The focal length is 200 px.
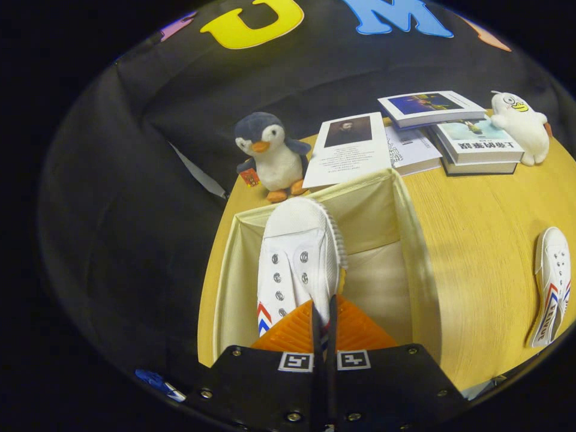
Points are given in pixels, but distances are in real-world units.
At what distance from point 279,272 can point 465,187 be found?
0.360 meters

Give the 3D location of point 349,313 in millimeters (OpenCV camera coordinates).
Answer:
(35, 69, 103)

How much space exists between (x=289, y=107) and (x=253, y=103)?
0.135 meters

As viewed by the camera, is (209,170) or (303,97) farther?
(209,170)

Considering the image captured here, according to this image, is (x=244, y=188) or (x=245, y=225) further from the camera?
(x=244, y=188)

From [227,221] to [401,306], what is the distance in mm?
525

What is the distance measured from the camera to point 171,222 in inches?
30.32

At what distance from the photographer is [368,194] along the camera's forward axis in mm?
181

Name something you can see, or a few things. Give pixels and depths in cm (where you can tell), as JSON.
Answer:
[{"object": "white canvas shoe", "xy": [294, 258], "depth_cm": 14.9}, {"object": "open cream fabric storage box", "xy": [408, 240]}, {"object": "white plush duck", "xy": [522, 126]}, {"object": "wooden table", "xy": [486, 240], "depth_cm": 18.4}, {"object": "leaflet", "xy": [348, 148], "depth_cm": 36.8}, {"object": "plush penguin", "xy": [271, 153], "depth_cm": 39.1}]

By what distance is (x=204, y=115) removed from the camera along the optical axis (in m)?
0.650

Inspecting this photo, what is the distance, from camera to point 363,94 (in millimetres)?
506

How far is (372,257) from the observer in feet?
0.933

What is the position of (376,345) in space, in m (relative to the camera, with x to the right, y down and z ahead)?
(0.039, 0.072, 0.068)

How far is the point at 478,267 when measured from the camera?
0.576 ft

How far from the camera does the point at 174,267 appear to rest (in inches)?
29.46

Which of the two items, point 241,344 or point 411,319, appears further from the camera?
point 411,319

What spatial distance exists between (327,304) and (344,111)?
69.6cm

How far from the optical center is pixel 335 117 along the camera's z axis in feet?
2.002
